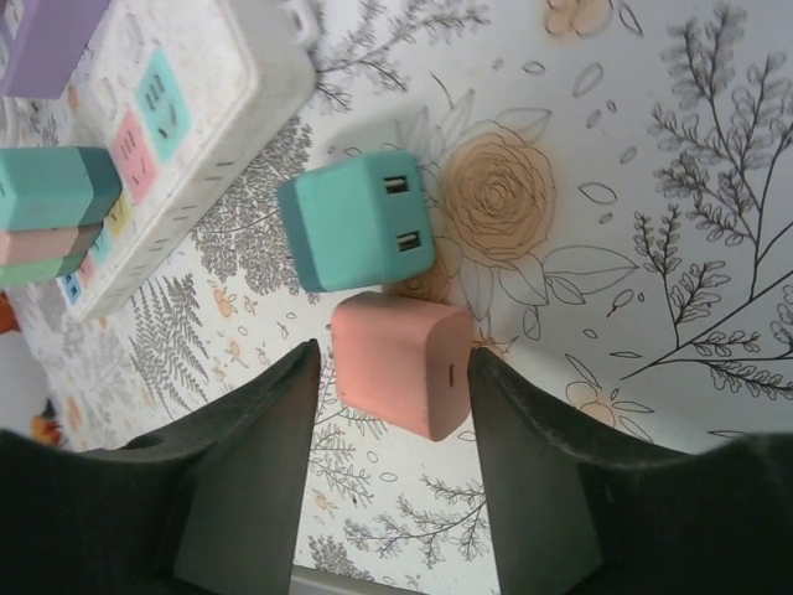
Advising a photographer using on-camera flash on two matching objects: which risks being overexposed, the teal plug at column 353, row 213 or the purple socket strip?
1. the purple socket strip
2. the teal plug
2

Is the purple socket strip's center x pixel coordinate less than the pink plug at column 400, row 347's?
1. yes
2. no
1

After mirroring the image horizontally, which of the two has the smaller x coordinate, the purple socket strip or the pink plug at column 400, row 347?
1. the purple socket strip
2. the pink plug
2

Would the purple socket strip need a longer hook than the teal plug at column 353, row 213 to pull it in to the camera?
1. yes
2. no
1

